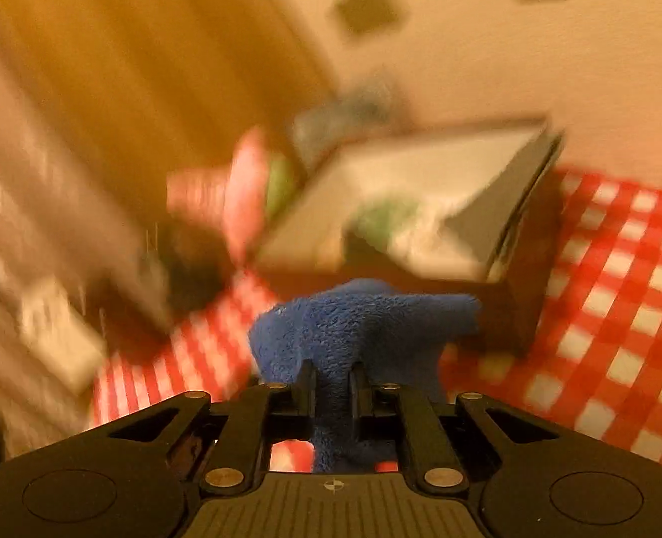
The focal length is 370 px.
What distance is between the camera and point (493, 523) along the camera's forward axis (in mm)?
42

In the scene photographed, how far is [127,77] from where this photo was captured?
0.57 metres

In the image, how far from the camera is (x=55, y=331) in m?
1.21

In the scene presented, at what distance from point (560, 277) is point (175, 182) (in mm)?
643

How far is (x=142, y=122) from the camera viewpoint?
24.20 inches

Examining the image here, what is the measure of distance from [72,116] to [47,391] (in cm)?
150.0

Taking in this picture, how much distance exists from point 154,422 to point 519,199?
0.28 m

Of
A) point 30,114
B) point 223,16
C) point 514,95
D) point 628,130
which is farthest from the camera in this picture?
point 30,114

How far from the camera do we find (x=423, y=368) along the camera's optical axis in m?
0.14

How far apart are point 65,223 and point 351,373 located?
1.45 meters

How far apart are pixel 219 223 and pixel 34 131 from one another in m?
0.97

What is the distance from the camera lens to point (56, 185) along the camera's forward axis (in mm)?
1062

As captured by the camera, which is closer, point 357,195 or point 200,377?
point 200,377

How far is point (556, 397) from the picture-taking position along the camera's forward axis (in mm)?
259

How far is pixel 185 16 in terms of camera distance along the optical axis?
1.889 feet

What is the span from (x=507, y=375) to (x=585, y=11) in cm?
39.5

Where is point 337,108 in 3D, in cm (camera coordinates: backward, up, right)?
(-64.8, 29.6, 1.1)

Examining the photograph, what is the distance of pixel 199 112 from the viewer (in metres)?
0.66

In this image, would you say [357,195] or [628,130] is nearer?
[628,130]

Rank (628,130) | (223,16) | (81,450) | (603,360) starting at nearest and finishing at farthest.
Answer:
(81,450), (603,360), (628,130), (223,16)

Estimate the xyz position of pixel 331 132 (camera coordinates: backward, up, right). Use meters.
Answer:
(-0.668, 0.255, 0.000)

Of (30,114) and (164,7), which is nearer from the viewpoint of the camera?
(164,7)

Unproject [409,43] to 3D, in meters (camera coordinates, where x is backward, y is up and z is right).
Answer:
(-0.526, 0.372, 0.127)
